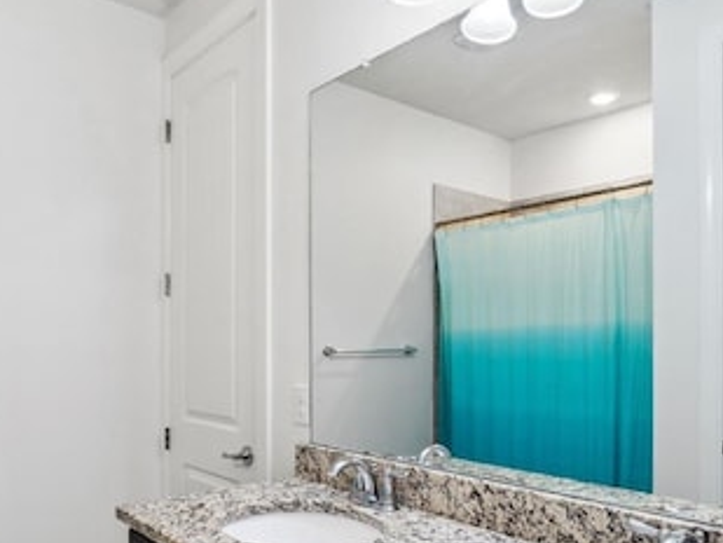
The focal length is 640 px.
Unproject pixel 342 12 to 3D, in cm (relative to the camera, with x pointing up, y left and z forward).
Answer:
(68, 5, 183)

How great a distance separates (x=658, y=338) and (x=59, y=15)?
2.35m

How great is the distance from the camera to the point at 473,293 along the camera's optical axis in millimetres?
1436

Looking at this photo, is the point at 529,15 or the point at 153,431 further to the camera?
the point at 153,431

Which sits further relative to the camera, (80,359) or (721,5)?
(80,359)

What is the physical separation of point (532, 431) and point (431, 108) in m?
0.78

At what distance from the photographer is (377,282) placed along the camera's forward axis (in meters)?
1.65

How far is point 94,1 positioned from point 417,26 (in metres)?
1.54

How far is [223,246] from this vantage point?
88.4 inches

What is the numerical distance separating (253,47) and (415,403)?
4.26ft

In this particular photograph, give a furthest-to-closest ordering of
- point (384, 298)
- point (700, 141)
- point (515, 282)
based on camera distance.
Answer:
point (384, 298)
point (515, 282)
point (700, 141)

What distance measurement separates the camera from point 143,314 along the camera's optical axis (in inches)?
99.8

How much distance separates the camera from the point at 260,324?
2001mm

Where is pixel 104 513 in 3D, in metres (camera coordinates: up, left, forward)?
(-0.93, 0.99, 2.33)

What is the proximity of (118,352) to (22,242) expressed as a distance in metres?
0.52

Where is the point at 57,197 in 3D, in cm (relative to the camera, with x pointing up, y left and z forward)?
(25, 111, 237)

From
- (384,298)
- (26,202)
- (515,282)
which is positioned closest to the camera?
(515,282)

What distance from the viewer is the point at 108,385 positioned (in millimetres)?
2413

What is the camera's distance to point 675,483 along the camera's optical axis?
1.05 meters

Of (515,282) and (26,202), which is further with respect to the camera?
(26,202)

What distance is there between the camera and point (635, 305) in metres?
1.15

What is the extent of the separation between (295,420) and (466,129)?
0.94 meters

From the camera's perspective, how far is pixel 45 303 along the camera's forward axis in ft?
7.54
